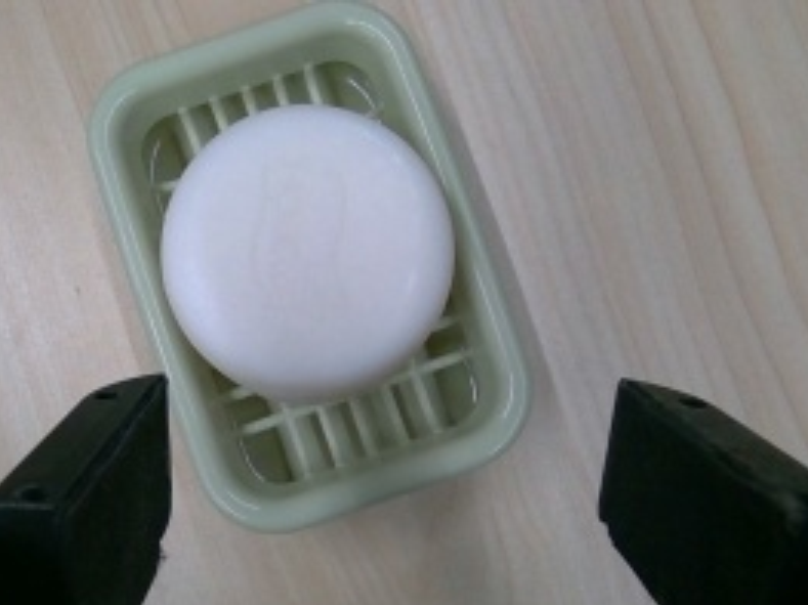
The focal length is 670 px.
In the depth comparison of the pale green soap dish and the white round soap bar, the closer one is the white round soap bar.
The estimated width of the white round soap bar is 0.063 m.
